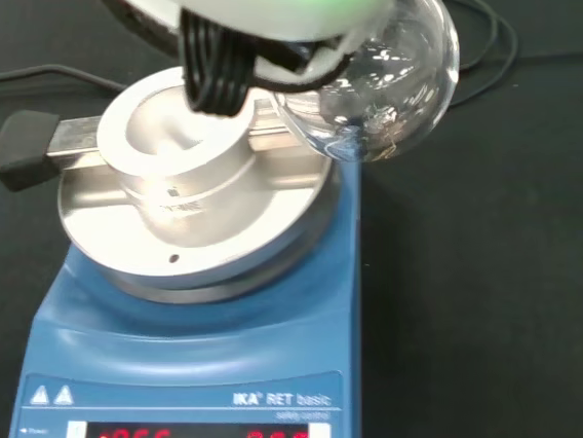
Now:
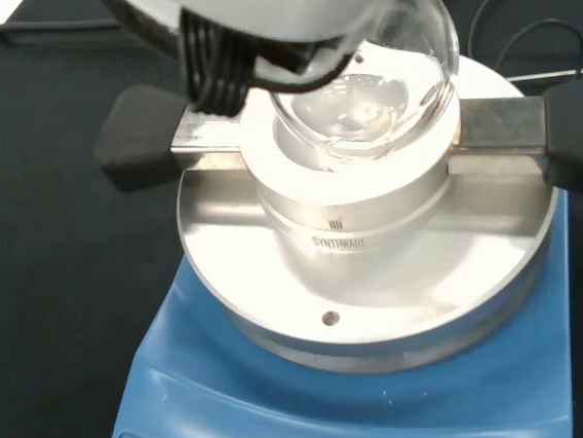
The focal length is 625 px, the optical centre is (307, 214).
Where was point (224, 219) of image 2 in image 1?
[95, 203]
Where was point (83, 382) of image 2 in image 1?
[0, 362]
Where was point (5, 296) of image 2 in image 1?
out of view
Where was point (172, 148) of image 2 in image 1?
[48, 153]
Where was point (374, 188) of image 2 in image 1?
[196, 163]
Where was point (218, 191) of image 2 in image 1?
[90, 184]
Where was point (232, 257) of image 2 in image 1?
[102, 229]
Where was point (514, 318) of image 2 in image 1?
[316, 250]
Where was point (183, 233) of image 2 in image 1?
[63, 217]
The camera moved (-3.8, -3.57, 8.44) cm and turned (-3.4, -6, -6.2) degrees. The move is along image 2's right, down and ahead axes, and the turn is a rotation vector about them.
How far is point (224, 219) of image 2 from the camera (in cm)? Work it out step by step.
Same point in image 1: (95, 203)
Lens distortion: small
With the camera's turn undone = (95, 203) rotated by (3.4, 6, 6.2) degrees = (169, 148)
Parallax in y = 148 − 219 = -71 px
Pixels from centre = 148 − 214 = -66 px
Depth = (focal length × move down − pixels from centre × move ahead) / parallax = (625 × (-3.57) − (-66) × 8.44) / (-71) = (-2231.25 − (-557.04)) / (-71) = -1674.21 / (-71) = 23.6 cm
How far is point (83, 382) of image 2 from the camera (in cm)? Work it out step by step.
Same point in image 1: (0, 362)
Lens distortion: small
With the camera's turn undone = (0, 362) rotated by (3.4, 6, 6.2) degrees = (69, 289)
Parallax in y = 289 − 382 = -93 px
Pixels from centre = 289 − 214 = 75 px
Depth = (focal length × move down − pixels from centre × move ahead) / parallax = (625 × (-3.57) − 75 × 8.44) / (-93) = (-2231.25 − 633) / (-93) = -2864.25 / (-93) = 30.8 cm
